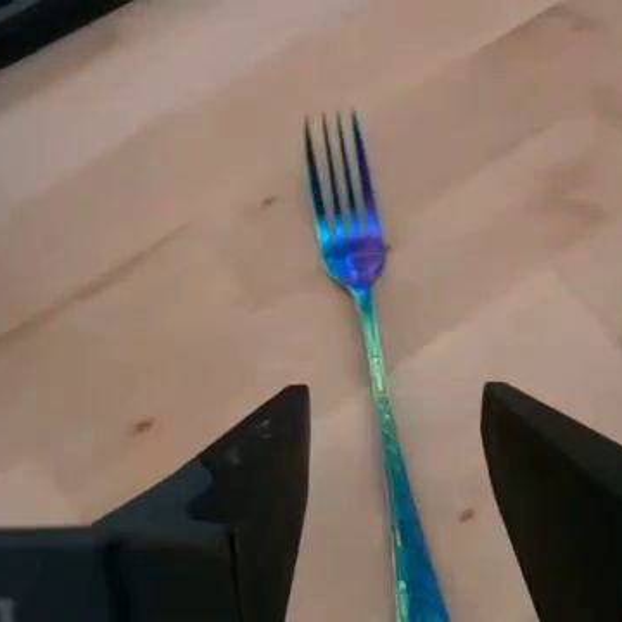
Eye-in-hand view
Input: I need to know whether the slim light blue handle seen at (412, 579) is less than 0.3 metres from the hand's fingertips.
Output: yes
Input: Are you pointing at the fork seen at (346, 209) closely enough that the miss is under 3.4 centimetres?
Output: yes
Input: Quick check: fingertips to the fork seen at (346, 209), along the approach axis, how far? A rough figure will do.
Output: 12 centimetres
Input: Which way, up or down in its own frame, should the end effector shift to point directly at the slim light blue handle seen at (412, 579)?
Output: down
